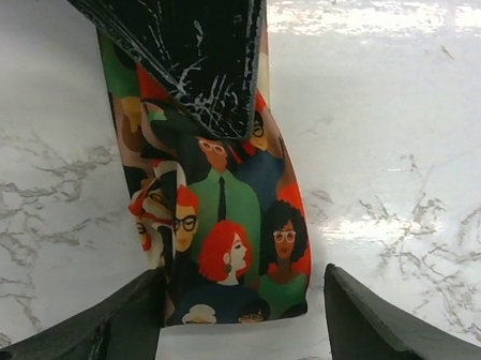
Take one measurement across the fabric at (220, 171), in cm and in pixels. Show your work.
True size ≈ 5.5 cm
Edge pixels: (128, 188), (289, 159)
Apparent size = sqrt((289 - 128)^2 + (188 - 159)^2) = 164 px
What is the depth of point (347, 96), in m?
0.14
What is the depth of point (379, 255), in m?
0.16
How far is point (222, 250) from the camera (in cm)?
12.4
